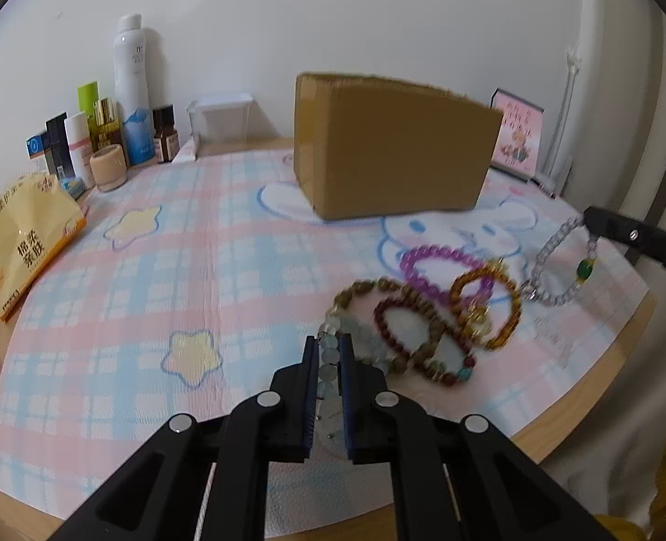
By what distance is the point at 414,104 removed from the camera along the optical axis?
177mm

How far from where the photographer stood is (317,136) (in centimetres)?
19.8

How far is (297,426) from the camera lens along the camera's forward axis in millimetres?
71

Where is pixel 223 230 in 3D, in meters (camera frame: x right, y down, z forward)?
(-0.087, -0.032, 0.214)

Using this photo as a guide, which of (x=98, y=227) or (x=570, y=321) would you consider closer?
(x=570, y=321)

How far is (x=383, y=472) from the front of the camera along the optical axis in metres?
0.100

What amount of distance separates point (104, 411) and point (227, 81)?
44.2 centimetres

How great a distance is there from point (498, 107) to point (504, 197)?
205mm

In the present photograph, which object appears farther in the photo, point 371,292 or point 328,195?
point 328,195

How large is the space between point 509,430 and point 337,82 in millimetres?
236

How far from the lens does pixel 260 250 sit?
19.9cm

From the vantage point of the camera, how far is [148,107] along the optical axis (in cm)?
30.3

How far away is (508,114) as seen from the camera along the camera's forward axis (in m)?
0.388

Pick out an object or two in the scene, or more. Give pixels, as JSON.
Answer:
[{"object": "clear-and-speckled bracelet", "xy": [554, 264]}, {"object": "pale bead bracelet", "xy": [337, 332]}]

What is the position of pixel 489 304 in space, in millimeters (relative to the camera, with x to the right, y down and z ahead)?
(112, 24, 181)

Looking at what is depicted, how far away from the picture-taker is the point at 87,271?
0.162 meters

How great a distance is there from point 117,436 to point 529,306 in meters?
0.285

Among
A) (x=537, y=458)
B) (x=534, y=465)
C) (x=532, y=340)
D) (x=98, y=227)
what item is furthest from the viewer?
(x=98, y=227)
